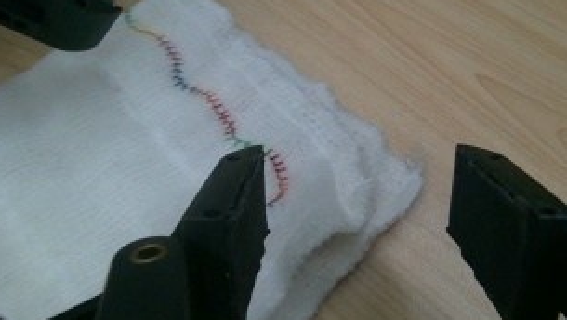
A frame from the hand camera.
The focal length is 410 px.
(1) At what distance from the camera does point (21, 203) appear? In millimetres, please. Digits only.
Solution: 151
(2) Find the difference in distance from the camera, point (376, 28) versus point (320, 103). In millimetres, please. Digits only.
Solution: 25
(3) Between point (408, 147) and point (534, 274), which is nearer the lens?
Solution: point (534, 274)
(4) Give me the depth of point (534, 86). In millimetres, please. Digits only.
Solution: 162
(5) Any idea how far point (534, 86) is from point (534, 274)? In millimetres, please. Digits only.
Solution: 126
